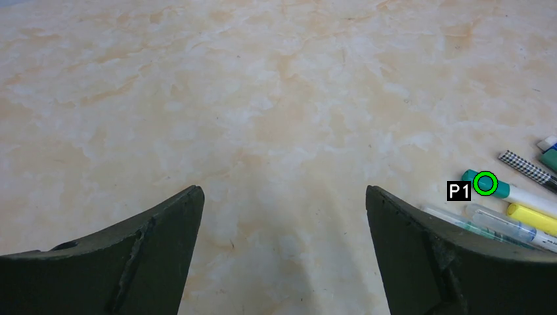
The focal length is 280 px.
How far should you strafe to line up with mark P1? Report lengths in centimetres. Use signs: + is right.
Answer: +15.3
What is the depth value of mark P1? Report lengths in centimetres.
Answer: 21.2
